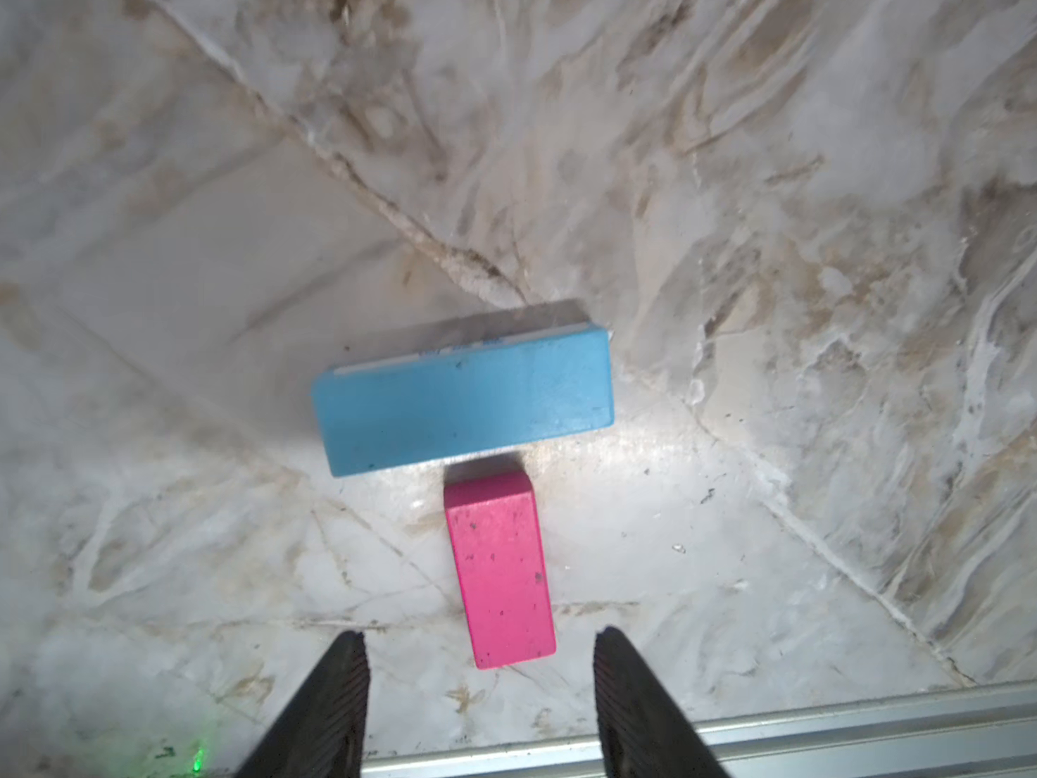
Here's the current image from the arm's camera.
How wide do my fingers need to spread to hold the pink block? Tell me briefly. Side to side, the width of the pink block is about 2.8 centimeters.
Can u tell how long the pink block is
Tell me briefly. A ruler laid along the pink block would read about 6.1 centimeters.
